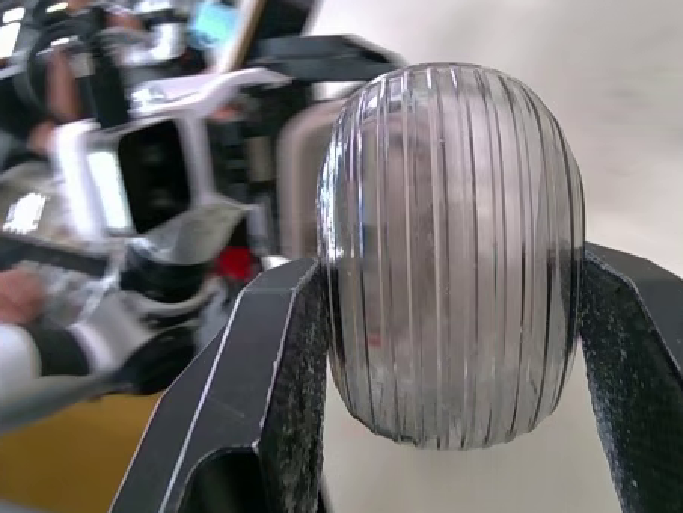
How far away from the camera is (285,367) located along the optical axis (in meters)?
0.07

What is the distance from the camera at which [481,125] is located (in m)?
0.09

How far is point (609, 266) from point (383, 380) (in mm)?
39

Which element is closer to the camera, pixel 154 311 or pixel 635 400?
pixel 635 400

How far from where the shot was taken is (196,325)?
1.541 feet

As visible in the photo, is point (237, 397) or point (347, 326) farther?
point (347, 326)

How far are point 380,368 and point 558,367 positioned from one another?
0.093 ft

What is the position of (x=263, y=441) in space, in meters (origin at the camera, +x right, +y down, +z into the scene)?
(-0.008, 0.019, 0.061)

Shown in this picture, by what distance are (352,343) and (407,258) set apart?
17 millimetres

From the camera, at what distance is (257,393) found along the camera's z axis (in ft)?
0.21

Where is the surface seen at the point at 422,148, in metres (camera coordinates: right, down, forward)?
(0.012, -0.016, 0.087)

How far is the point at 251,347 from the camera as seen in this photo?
2.74 inches

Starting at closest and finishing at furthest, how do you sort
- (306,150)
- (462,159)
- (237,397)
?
(237,397)
(462,159)
(306,150)

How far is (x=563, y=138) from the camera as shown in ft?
0.31

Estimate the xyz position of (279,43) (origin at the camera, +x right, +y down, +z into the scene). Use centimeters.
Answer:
(-2.4, -8.3, 23.0)

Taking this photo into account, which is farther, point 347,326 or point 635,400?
point 347,326

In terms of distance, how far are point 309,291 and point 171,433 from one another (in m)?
0.03

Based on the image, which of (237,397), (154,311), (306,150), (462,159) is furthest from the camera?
(154,311)

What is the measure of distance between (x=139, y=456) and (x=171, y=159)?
0.626 feet

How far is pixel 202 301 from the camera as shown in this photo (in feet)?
1.50

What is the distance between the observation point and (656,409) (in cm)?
6.4

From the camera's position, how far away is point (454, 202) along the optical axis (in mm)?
86

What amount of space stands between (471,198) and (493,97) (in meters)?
0.02
